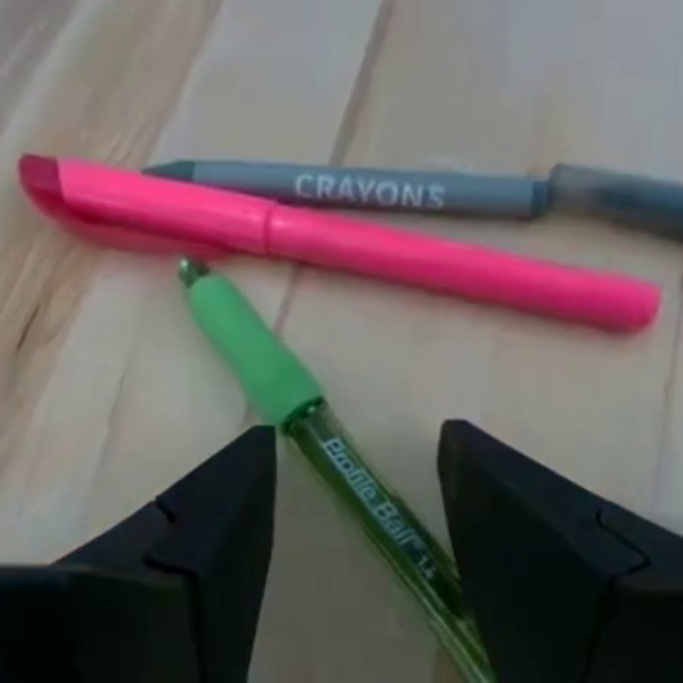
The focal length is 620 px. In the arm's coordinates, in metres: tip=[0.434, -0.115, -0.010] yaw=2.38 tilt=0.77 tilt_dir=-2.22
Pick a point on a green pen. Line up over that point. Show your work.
Green pen: at (266, 370)
Going straight down, the gripper lands at: (362, 455)
Offset right in the image ~ -0.016 m
Offset up in the image ~ 0.014 m
Image right, in the arm's axes = (cos(yaw), sin(yaw)) = (cos(2.38), sin(2.38)) = (-0.724, 0.690)
Image up, in the arm's axes = (-sin(yaw), cos(yaw)) = (-0.690, -0.724)
Move = offset right * image right + offset up * image up = -0.016 * (-0.724, 0.690) + 0.014 * (-0.690, -0.724) = (0.002, -0.021) m
Goal = tip + move = (0.434, -0.115) + (0.002, -0.021) = (0.436, -0.136) m
Length of the move = sqrt(0.002**2 + (-0.021)**2) = 0.021 m
Lined up before the move (within 0.02 m)? 0.021 >= 0.02, so no
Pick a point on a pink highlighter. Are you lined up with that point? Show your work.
Pink highlighter: at (359, 243)
Going straight down, the gripper lands at: (362, 455)
Offset right in the image ~ 0.001 m
Offset up in the image ~ 0.038 m
Image right, in the arm's axes = (cos(yaw), sin(yaw)) = (cos(2.38), sin(2.38)) = (-0.724, 0.690)
Image up, in the arm's axes = (-sin(yaw), cos(yaw)) = (-0.690, -0.724)
Move = offset right * image right + offset up * image up = 0.001 * (-0.724, 0.690) + 0.038 * (-0.690, -0.724) = (-0.027, -0.027) m
Goal = tip + move = (0.434, -0.115) + (-0.027, -0.027) = (0.407, -0.142) m
Length of the move = sqrt((-0.027)**2 + (-0.027)**2) = 0.038 m
Lined up (within 0.02 m)? 0.038 >= 0.02, so no
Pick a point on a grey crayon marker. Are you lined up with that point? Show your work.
Grey crayon marker: at (378, 190)
Going straight down, the gripper lands at: (362, 455)
Offset right in the image ~ 0.005 m
Offset up in the image ~ 0.051 m
Image right, in the arm's axes = (cos(yaw), sin(yaw)) = (cos(2.38), sin(2.38)) = (-0.724, 0.690)
Image up, in the arm's axes = (-sin(yaw), cos(yaw)) = (-0.690, -0.724)
Move = offset right * image right + offset up * image up = 0.005 * (-0.724, 0.690) + 0.051 * (-0.690, -0.724) = (-0.039, -0.033) m
Goal = tip + move = (0.434, -0.115) + (-0.039, -0.033) = (0.395, -0.148) m
Length of the move = sqrt((-0.039)**2 + (-0.033)**2) = 0.051 m
Lined up (within 0.02 m)? 0.051 >= 0.02, so no
